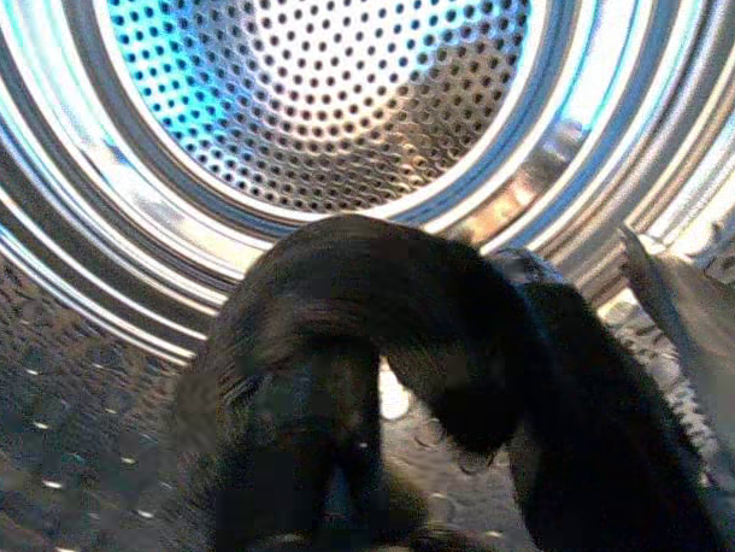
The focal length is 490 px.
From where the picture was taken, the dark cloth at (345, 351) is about 62 mm away.
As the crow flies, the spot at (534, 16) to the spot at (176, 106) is 307 mm.
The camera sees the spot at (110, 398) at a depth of 381 mm.
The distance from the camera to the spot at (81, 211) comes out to 407 mm.
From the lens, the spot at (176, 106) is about 430 mm away.
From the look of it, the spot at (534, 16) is 371 mm from the camera.
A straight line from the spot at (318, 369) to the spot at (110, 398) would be 384 mm long.
